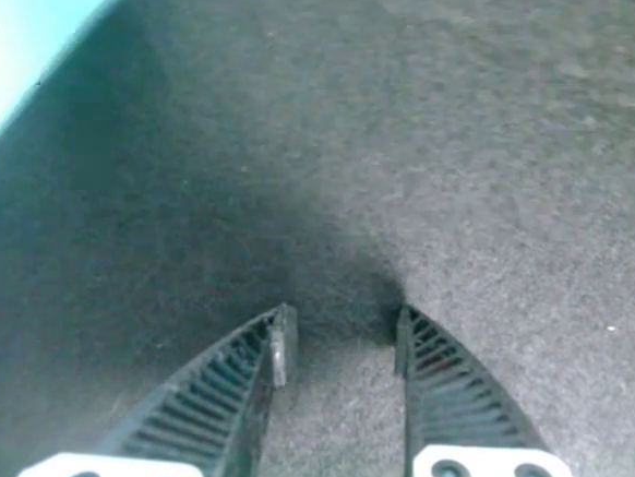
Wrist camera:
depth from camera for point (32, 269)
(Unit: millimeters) 139
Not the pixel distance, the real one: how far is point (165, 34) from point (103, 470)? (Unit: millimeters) 108
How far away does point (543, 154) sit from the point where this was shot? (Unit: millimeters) 127
